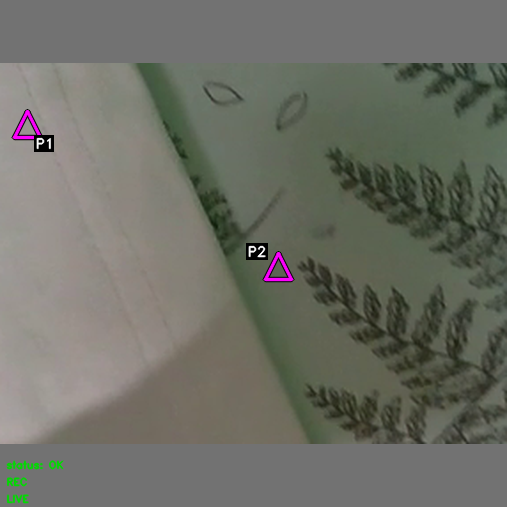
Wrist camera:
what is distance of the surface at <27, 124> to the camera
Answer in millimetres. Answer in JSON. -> {"value_mm": 130}
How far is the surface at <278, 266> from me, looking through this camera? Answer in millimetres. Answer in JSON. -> {"value_mm": 118}
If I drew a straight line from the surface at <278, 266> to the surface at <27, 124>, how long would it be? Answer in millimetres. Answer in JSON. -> {"value_mm": 55}
